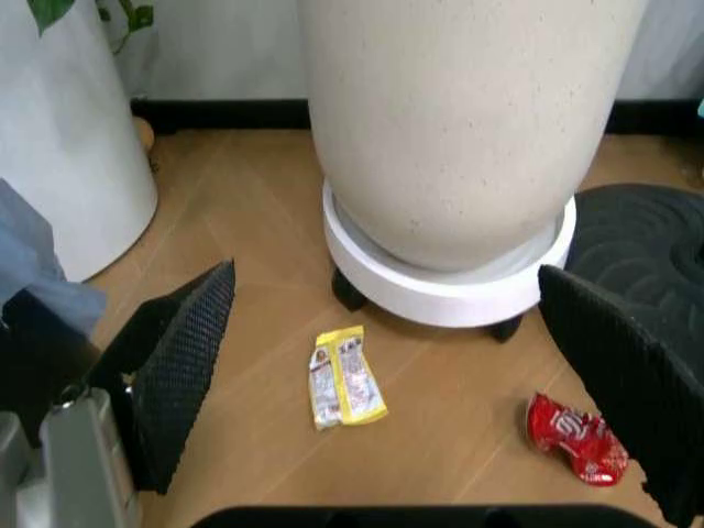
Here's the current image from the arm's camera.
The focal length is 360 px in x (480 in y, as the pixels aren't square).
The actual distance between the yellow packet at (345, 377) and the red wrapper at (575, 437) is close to 12.3 inches.
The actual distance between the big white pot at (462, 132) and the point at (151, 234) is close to 27.9 inches.
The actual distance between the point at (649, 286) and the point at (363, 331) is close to 17.9 inches.
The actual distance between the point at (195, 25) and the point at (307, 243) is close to 21.5 inches.
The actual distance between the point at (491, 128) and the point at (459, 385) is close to 12.2 inches.
